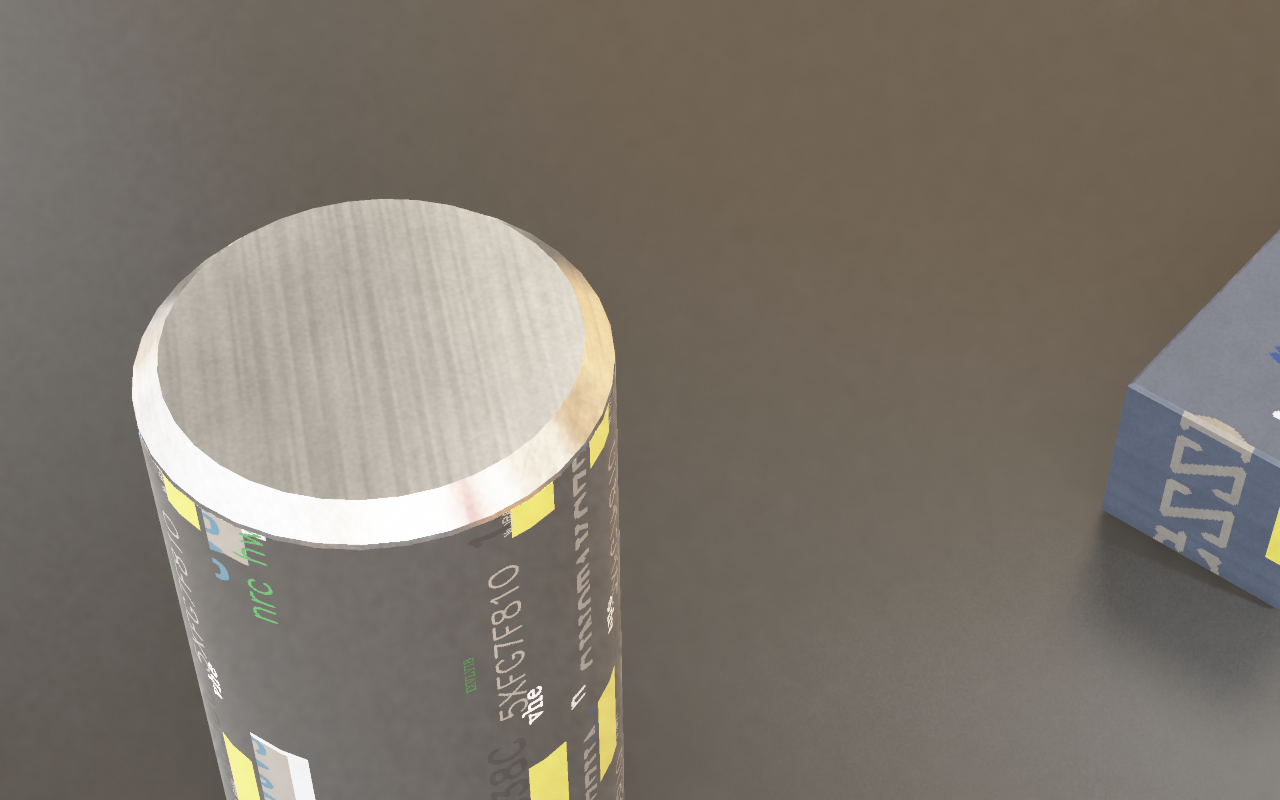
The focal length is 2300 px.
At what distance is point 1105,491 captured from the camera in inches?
17.63

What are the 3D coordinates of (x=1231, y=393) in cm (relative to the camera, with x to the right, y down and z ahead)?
(10.9, -0.1, 42.4)

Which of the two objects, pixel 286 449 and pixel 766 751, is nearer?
pixel 286 449

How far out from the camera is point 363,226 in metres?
0.329

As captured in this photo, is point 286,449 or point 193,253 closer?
point 286,449

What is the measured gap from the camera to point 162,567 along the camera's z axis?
444mm

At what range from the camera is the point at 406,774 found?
13.00 inches

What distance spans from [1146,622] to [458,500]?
18.4 cm

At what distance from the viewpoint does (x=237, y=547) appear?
0.984 feet

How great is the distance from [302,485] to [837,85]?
27.9cm

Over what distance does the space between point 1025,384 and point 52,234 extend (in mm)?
215

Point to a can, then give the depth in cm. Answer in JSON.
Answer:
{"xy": [393, 507], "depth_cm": 29.4}

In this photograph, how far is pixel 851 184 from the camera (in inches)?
20.48

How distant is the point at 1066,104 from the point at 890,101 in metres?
0.041

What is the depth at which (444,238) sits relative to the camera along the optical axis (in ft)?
1.074

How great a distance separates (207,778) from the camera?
0.410m

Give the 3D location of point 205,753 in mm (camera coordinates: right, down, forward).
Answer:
(-78, 64, 414)

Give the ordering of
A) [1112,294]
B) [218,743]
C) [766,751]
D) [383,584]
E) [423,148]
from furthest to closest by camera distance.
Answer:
[423,148] > [1112,294] > [766,751] > [218,743] > [383,584]
